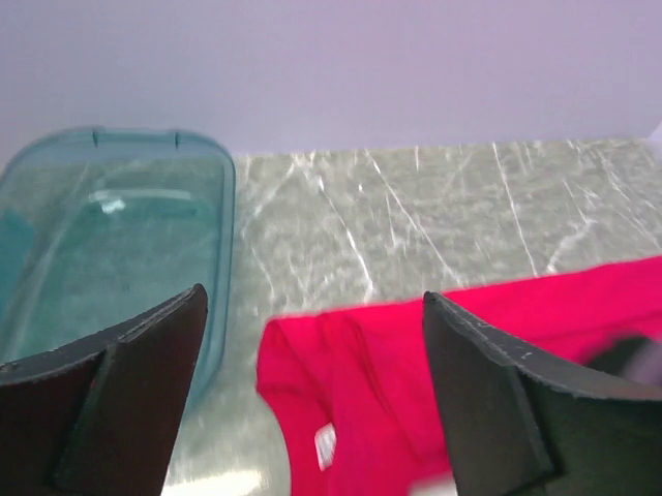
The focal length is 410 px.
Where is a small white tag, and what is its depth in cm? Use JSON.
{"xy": [325, 436], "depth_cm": 37.3}
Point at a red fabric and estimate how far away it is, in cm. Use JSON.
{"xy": [348, 369], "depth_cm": 42.6}
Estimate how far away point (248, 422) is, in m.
0.398
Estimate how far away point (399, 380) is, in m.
0.428
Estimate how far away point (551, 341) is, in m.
0.489
